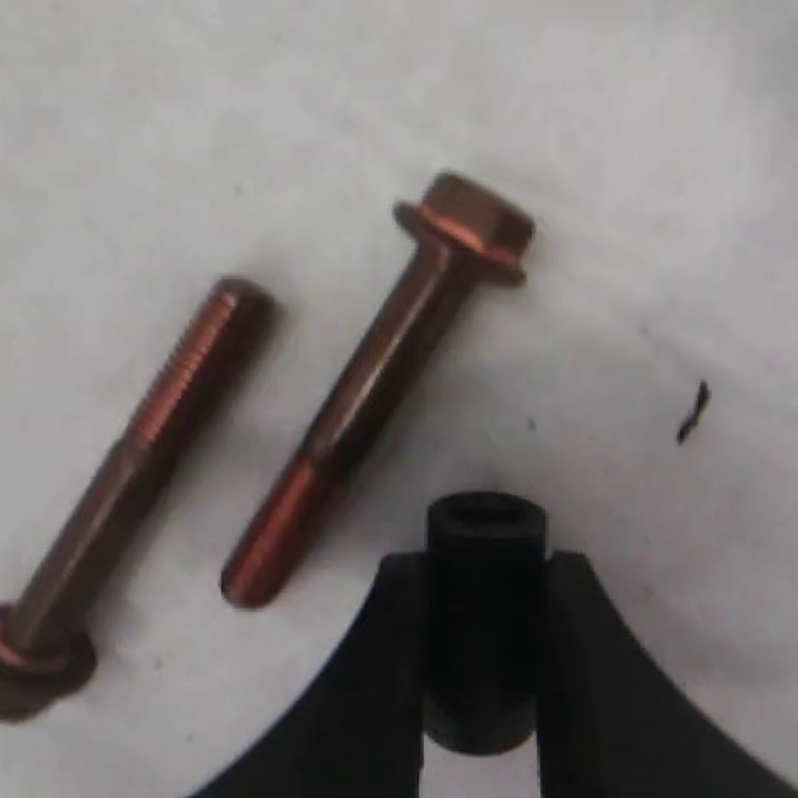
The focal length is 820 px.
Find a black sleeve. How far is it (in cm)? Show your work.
Location: (486, 620)
Edges: (481, 755), (487, 491)
Size in pixels = sqrt((487 - 481)^2 + (755 - 491)^2) = 264 px
True size: about 3.6 cm
Depth = focal length * true size / size in pixels = 820 * 3.6 / 264 = 11.2 cm
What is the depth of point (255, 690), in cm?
13.8
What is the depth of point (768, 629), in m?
0.140
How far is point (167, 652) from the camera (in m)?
0.136
